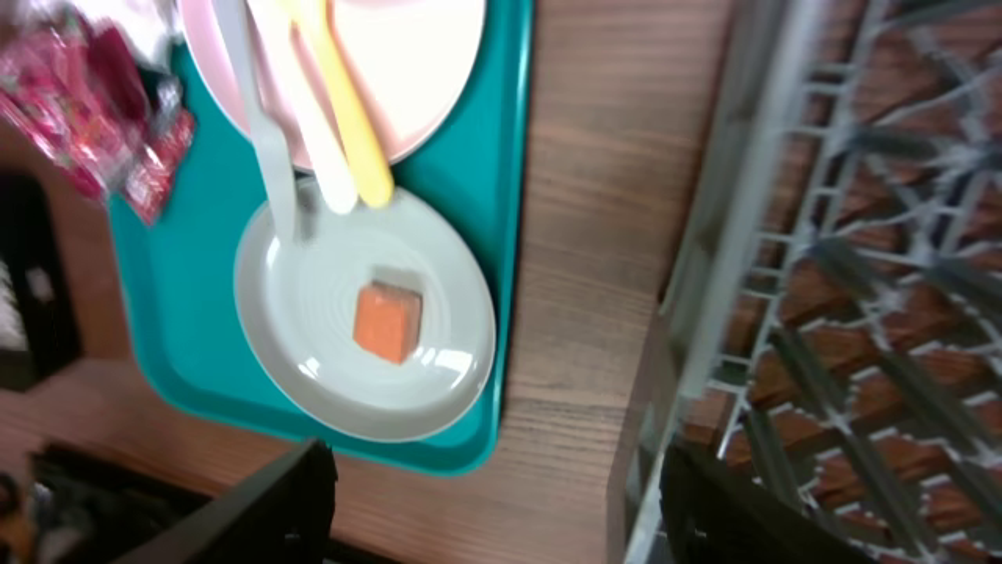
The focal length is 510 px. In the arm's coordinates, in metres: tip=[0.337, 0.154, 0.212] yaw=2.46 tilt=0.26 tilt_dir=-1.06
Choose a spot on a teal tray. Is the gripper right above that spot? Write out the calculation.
Teal tray: at (199, 367)
Going straight down, the gripper lands at: (590, 221)
Error right in the picture ≈ -0.307 m
Error up in the picture ≈ -0.139 m
Picture right, in the arm's axes = (cos(yaw), sin(yaw)) = (cos(2.46), sin(2.46)) = (-0.777, 0.630)
Picture up, in the arm's axes = (-sin(yaw), cos(yaw)) = (-0.630, -0.777)
Move = error right × picture right + error up × picture up = -0.307 × (-0.777, 0.630) + (-0.139) × (-0.630, -0.777) = (0.326, -0.085) m
New position = tip + move = (0.337, 0.154) + (0.326, -0.085) = (0.663, 0.069) m
Length of the move = √(0.326² + (-0.085)²) = 0.337 m
Lined up (within 0.02 m)? 0.337 ≥ 0.02, so no
